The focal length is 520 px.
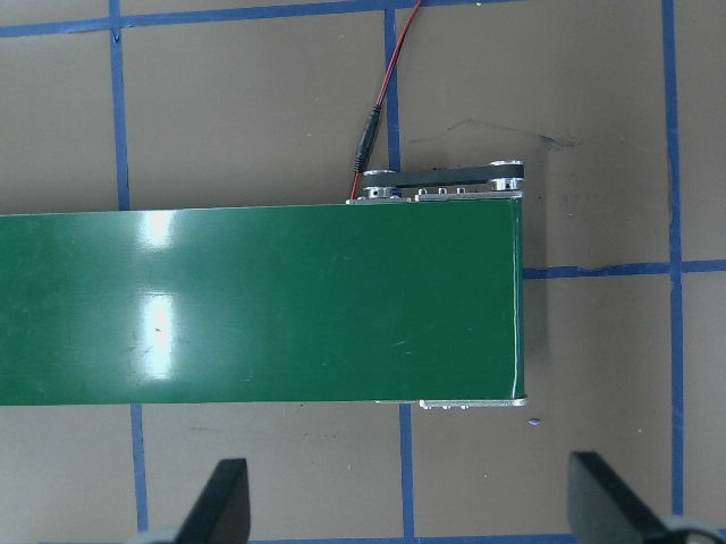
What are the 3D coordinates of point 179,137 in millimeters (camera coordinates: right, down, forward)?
(-166, -118, 462)

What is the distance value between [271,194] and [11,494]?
1.223 feet

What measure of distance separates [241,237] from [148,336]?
10.5 centimetres

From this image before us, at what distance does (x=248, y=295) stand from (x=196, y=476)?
19.9 cm

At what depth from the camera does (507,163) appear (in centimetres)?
38.5

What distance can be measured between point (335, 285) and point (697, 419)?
344mm

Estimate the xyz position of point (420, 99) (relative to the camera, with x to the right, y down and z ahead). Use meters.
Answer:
(0.045, -0.149, 0.454)

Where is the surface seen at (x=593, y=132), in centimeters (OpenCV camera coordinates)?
(19.4, -12.0, 45.1)

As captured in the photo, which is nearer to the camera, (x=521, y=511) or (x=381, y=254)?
(x=381, y=254)

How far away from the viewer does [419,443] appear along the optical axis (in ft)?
1.544

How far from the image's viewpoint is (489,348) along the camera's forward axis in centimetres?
39.2

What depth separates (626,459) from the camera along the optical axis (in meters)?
0.466

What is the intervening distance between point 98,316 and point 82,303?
0.016m

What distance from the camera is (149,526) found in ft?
1.587

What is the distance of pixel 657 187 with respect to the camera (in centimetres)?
45.1

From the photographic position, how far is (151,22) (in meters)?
0.458

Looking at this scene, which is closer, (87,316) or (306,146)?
(87,316)

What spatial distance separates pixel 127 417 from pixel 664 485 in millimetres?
487

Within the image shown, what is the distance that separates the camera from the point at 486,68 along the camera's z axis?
1.478ft

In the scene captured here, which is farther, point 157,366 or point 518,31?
point 518,31

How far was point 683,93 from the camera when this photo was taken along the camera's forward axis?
1.463 feet
